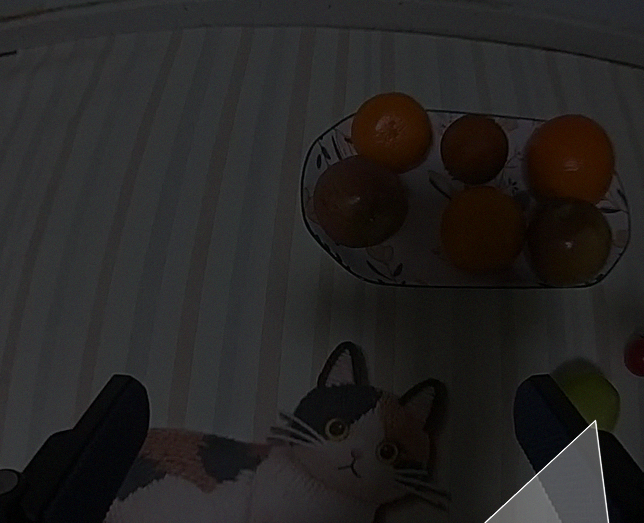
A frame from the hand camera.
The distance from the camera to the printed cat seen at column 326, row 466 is 0.32 meters.
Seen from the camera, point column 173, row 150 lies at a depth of 0.42 meters.
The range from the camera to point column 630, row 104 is 0.44 meters.
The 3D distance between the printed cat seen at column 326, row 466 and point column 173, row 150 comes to 0.29 meters.
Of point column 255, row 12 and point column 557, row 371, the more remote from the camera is point column 255, row 12.
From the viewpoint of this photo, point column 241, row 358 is 0.35 meters away.
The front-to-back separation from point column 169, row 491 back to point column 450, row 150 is 0.05 meters.
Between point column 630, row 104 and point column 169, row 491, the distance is 0.57 meters.
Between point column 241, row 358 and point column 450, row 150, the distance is 0.22 meters.
